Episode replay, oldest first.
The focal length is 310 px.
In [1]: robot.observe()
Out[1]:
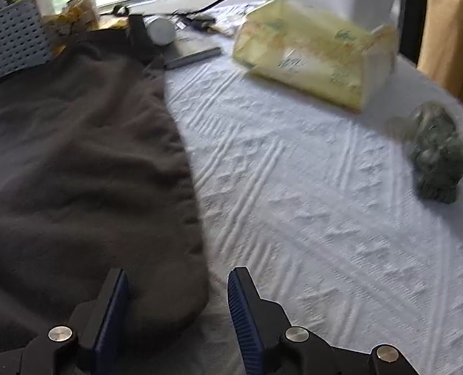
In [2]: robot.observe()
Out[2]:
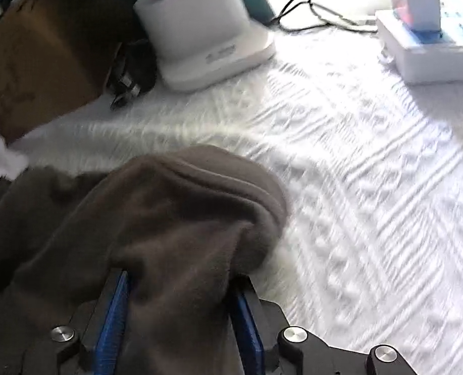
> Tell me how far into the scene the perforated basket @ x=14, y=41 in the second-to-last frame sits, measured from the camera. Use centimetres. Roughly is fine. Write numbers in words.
Twenty-seven centimetres.
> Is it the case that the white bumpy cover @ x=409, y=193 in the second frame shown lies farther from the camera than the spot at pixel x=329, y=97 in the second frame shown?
No.
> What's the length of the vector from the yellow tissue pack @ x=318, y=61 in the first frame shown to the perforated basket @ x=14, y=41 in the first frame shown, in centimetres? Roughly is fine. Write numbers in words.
Thirty-three centimetres.
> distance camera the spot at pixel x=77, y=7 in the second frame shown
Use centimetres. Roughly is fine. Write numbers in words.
Twenty-five centimetres.
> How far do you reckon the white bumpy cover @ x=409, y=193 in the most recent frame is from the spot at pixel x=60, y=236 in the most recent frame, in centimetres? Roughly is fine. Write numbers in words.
Seventeen centimetres.
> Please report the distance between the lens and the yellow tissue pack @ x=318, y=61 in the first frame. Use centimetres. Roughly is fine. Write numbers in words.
Twenty centimetres.
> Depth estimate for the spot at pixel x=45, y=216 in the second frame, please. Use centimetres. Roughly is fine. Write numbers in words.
Fourteen centimetres.
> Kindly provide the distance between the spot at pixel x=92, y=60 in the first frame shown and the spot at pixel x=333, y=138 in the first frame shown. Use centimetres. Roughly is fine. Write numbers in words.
Twenty-three centimetres.
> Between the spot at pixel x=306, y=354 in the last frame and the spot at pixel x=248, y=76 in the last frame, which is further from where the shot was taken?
The spot at pixel x=248, y=76 in the last frame.
